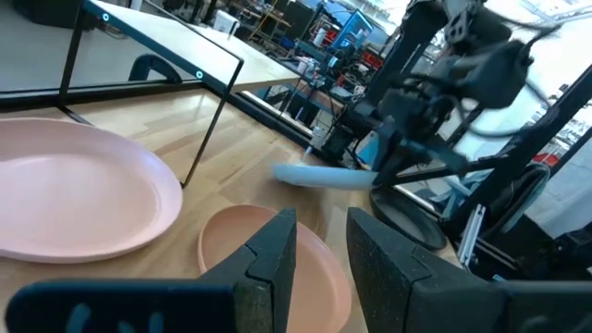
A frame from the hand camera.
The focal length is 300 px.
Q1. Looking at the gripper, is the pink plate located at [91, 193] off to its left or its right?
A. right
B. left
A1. B

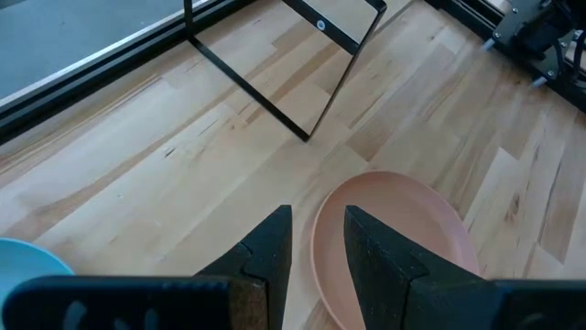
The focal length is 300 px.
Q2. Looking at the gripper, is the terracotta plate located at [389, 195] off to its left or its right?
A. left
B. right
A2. B

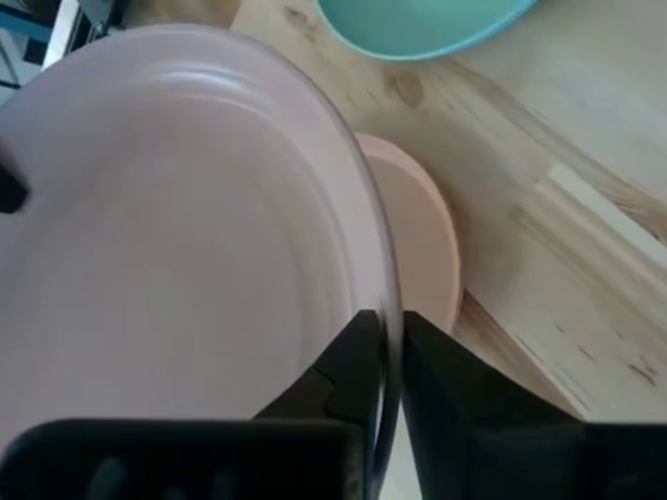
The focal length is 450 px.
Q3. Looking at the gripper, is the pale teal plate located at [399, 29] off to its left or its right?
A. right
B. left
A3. A

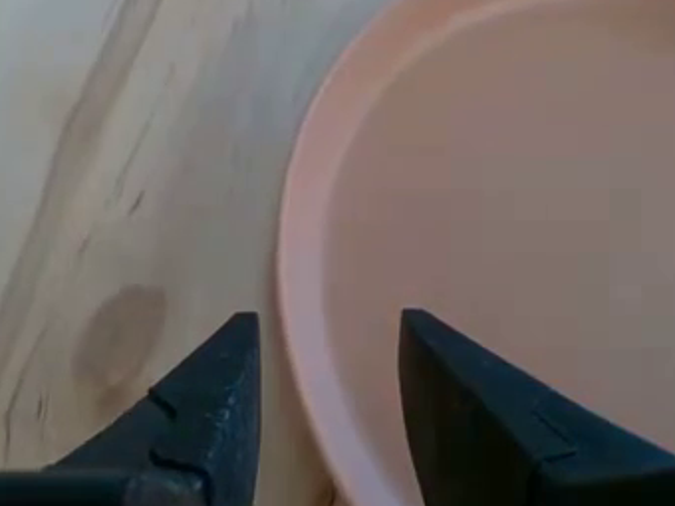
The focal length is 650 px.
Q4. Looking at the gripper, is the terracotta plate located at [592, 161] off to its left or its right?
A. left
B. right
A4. B

